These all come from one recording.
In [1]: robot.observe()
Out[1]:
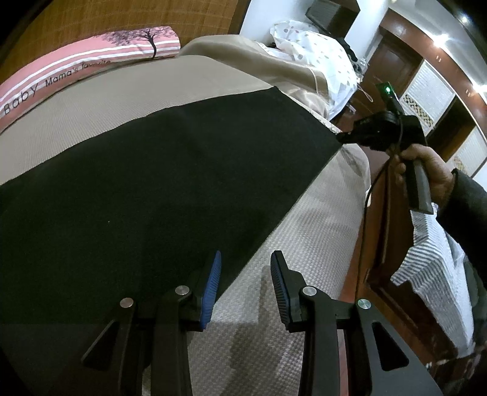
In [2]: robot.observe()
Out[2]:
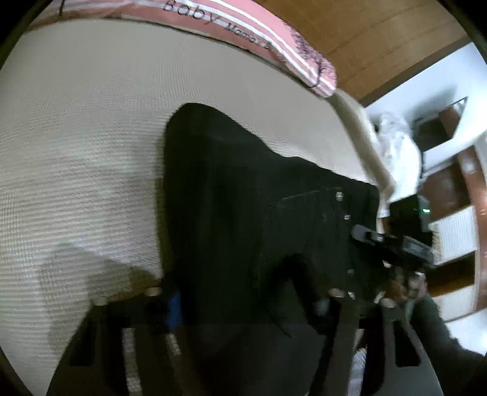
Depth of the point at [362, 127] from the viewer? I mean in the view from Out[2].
That's 22.5 in.
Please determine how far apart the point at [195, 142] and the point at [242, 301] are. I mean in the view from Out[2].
I get 4.6 in.
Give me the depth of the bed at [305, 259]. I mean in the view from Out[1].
Roughly 6.0 in.
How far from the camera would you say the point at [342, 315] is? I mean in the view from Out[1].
Maybe 2.5 in.
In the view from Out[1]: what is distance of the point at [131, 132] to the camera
Approximately 6.7 in.
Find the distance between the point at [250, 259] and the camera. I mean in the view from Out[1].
It's roughly 5.4 in from the lens.
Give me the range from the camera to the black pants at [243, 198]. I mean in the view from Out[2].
5.2 in from the camera.
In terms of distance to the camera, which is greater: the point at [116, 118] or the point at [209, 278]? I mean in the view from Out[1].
It would be the point at [116, 118].
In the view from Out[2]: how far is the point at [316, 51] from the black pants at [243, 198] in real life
Close to 19.9 in.
